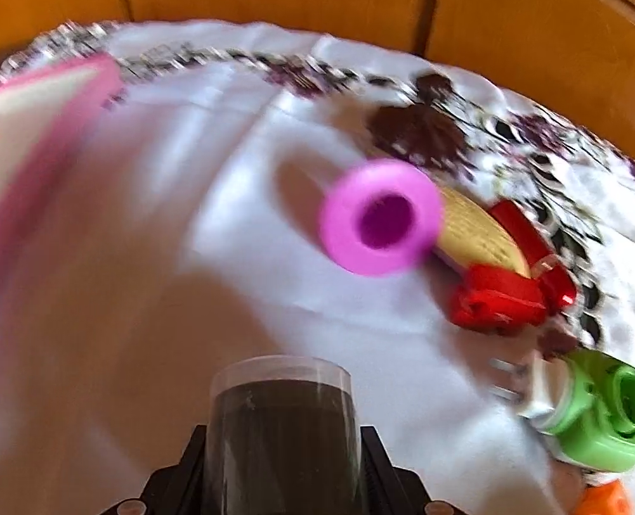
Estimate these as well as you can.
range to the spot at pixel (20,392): 0.126 m
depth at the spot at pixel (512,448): 0.139 m
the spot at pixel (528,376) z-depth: 0.137 m
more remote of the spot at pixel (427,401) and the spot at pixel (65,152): the spot at pixel (65,152)
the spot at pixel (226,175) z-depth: 0.216 m
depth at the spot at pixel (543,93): 0.376 m
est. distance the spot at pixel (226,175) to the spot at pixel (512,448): 0.201 m
